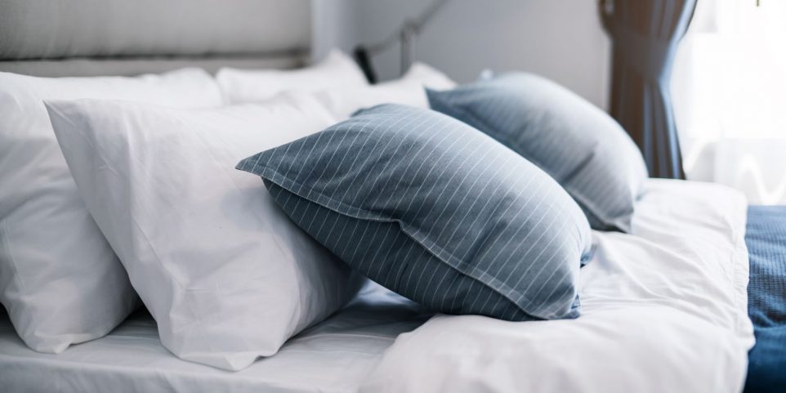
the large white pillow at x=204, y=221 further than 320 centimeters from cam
no

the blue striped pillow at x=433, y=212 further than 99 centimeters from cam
yes

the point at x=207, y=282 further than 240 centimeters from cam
no

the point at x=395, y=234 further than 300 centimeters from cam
no

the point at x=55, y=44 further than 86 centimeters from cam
yes

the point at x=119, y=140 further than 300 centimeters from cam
no

